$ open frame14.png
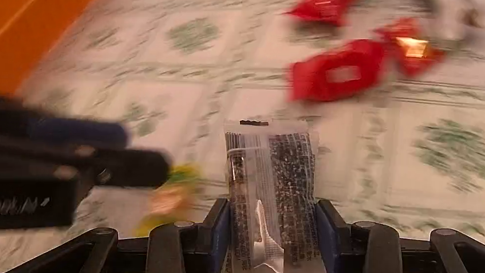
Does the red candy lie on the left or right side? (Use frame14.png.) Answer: right
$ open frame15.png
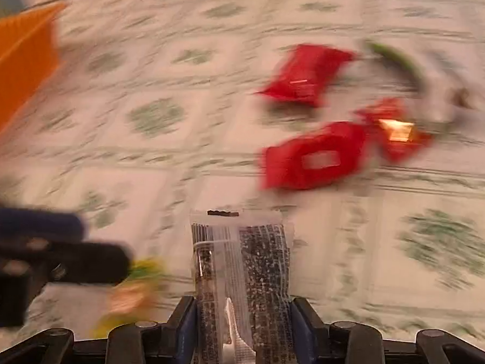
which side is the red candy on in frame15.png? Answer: right
